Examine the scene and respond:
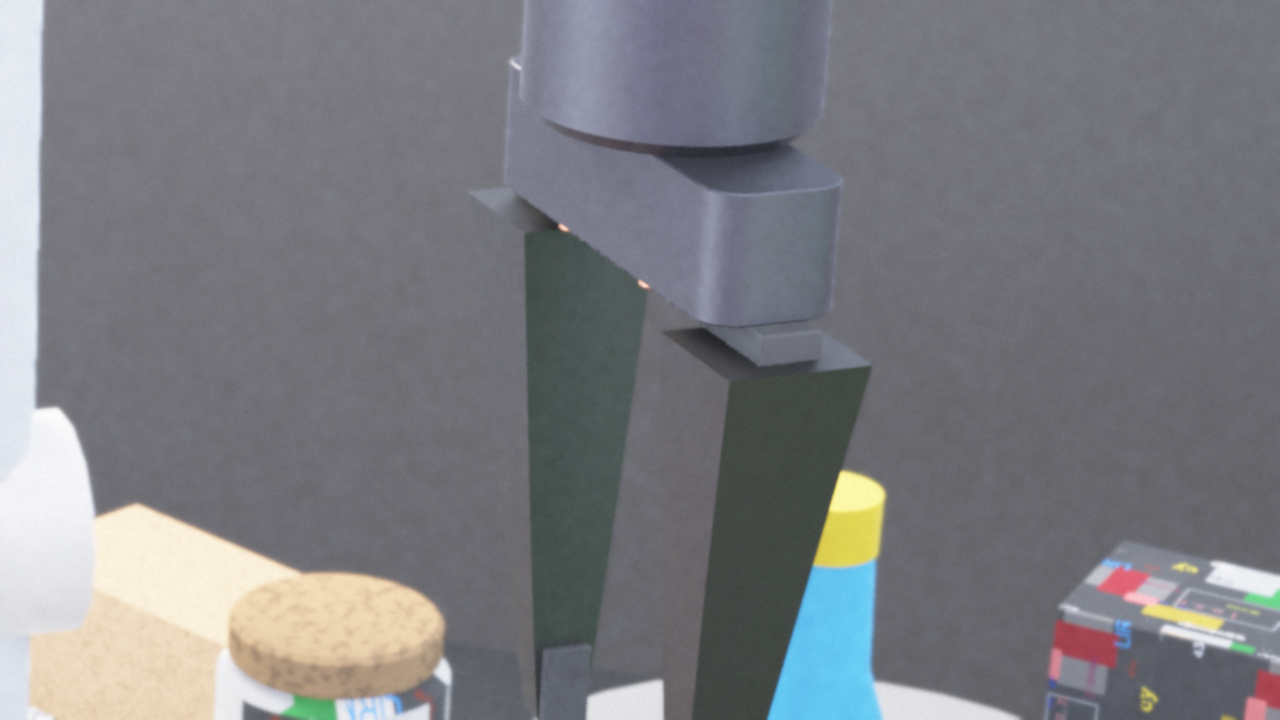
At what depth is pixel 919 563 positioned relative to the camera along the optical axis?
1.782 meters

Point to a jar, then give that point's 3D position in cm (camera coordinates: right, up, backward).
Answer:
(333,653), at (-9.8, -9.4, -127.9)

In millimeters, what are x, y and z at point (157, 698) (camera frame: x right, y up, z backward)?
(-173, -121, -1432)

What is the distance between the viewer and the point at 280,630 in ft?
4.242

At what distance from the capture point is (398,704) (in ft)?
4.227

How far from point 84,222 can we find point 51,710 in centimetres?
41.5

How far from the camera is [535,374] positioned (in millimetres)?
786

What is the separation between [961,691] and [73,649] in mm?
491

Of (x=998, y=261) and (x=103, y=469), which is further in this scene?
(x=103, y=469)

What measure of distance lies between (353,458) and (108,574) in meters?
0.395

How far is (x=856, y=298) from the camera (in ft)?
5.739

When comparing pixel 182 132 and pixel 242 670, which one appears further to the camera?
pixel 182 132

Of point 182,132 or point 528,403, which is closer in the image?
point 528,403

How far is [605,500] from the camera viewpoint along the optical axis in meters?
0.804

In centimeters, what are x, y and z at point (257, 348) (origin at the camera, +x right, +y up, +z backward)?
(-17.6, 0.5, -183.5)

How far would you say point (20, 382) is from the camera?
124.3 centimetres

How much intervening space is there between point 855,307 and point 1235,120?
0.189m

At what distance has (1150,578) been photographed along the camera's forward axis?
3.854 feet
